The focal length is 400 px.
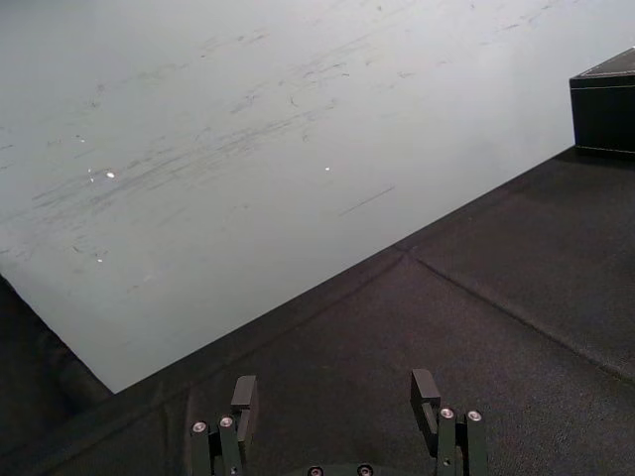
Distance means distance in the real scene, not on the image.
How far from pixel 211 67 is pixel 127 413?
1.614 feet

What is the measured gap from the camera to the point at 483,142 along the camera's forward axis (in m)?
0.748

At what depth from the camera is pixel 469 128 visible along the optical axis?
2.392 ft

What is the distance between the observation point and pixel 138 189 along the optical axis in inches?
23.97

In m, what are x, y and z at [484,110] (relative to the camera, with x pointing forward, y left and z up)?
(0.727, -0.304, 0.237)

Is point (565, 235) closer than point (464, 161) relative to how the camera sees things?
Yes

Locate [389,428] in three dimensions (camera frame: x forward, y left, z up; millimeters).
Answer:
(311, -54, -152)

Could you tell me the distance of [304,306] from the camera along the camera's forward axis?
1.745 ft

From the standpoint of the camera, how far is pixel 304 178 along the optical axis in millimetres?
666

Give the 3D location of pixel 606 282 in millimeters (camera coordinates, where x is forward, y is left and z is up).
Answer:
(343, -252, -39)

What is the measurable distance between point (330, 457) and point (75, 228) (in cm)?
52.5

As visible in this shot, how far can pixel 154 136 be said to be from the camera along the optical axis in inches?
23.44

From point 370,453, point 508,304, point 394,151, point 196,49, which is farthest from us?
point 394,151

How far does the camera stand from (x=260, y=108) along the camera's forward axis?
2.026 ft

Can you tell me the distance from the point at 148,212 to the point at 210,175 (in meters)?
0.115

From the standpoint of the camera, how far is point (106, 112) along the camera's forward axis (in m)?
0.579

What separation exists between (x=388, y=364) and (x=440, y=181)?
1.516 feet

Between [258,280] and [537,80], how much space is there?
642 millimetres

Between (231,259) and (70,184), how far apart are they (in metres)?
0.267

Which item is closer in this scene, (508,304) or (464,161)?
(508,304)

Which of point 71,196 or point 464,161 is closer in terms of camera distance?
point 71,196

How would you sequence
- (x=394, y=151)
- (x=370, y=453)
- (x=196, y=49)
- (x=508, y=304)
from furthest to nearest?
(x=394, y=151) → (x=196, y=49) → (x=508, y=304) → (x=370, y=453)

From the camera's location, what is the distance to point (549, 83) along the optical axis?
75.1 cm
